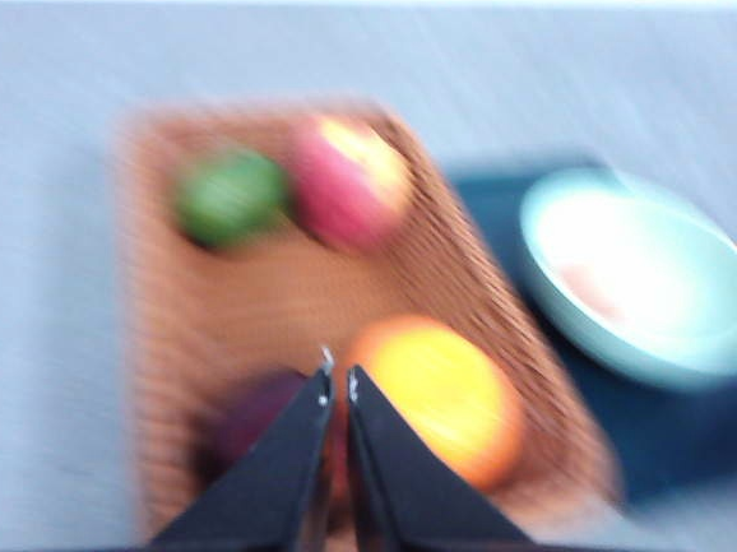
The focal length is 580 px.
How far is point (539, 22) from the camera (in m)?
0.73
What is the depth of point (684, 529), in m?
0.30
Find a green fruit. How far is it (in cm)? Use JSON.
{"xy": [230, 195], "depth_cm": 34.8}
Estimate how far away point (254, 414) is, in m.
0.24
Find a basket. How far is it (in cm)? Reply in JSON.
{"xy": [291, 286], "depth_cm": 37.0}
